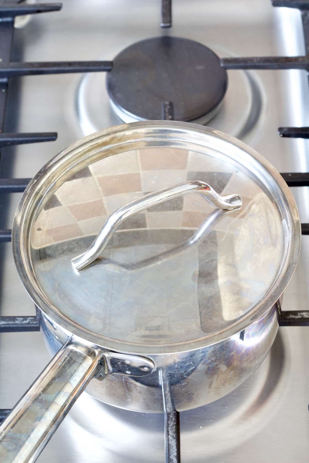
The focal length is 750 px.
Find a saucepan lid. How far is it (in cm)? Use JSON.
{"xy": [156, 237], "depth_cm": 49.1}
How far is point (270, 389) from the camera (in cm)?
54.4
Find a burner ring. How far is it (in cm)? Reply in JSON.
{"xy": [166, 80], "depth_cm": 67.5}
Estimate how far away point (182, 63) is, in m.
0.686
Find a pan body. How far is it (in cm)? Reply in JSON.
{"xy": [183, 368], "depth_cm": 45.8}
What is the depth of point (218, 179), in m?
0.523
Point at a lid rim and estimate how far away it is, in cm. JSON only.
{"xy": [114, 343], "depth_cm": 44.6}
